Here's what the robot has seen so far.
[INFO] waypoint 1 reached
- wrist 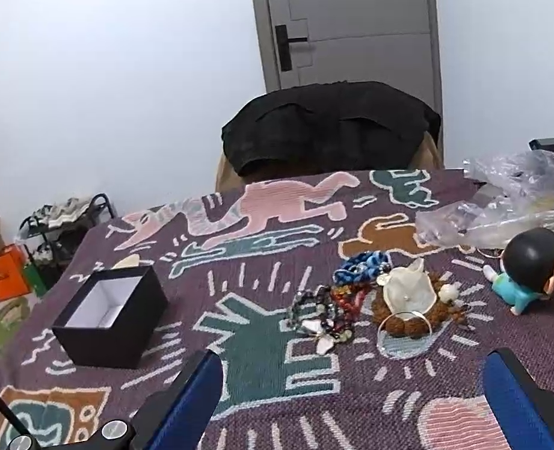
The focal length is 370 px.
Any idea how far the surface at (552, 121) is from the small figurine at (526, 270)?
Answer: That's roughly 34.4 in.
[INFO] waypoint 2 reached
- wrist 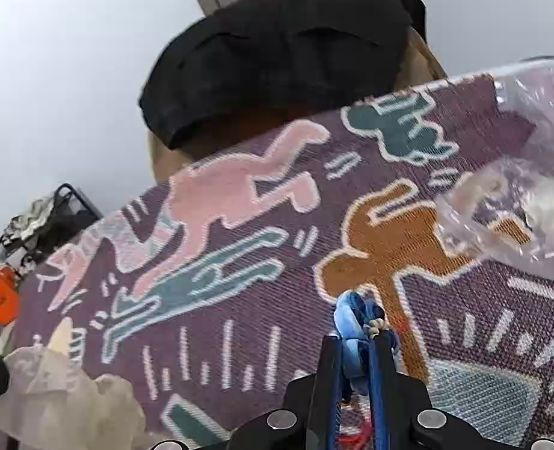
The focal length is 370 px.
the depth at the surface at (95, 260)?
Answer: Approximately 18.7 in.
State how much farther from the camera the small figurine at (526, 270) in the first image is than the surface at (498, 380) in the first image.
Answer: The small figurine at (526, 270) in the first image is 7.3 in farther back.
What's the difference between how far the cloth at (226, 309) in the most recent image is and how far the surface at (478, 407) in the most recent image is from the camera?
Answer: 5.5 in.
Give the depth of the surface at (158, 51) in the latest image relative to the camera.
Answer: Depth: 56.1 in.
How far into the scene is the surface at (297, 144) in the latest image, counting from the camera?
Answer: 15.9 in or so.
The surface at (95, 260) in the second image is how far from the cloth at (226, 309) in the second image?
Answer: Around 10.5 in, point to point.
